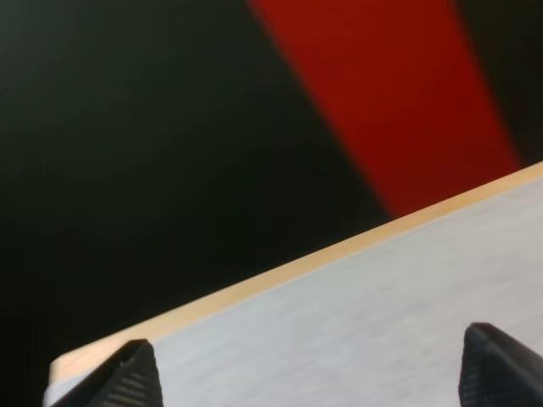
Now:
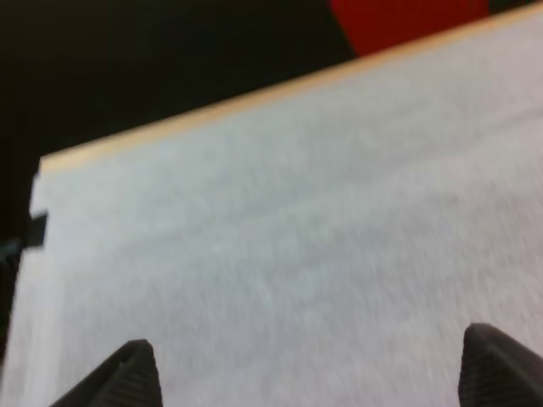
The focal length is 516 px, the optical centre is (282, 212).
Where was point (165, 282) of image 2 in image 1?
out of view
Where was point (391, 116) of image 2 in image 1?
[451, 299]
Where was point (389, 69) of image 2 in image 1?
[434, 234]
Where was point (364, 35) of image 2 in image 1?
[384, 167]
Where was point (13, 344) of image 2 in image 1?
out of view
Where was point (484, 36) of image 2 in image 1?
[529, 192]
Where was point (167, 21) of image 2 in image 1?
[187, 176]
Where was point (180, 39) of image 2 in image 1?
[200, 191]
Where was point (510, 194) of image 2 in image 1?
out of view
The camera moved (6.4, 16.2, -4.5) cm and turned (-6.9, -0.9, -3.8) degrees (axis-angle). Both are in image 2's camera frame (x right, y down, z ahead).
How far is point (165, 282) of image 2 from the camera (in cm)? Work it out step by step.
Same point in image 1: out of view, so can't triangulate
Estimated depth ≈ 51.6 cm
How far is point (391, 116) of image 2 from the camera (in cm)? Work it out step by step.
Same point in image 1: (451, 299)
Lens distortion: small
Without the rotation = (451, 299) rotated by (6.9, 0.9, 3.8) degrees = (454, 248)
Parallax in y = 248 - 116 = 132 px
Pixels from centre = 248 - 212 = 36 px
Depth = (focal length × move down - pixels from centre × move ahead) / parallax = (516 × 16.2 - 36 × (-4.5)) / 132 = (8359.2 - (-162)) / 132 = 8521.2 / 132 = 64.6 cm
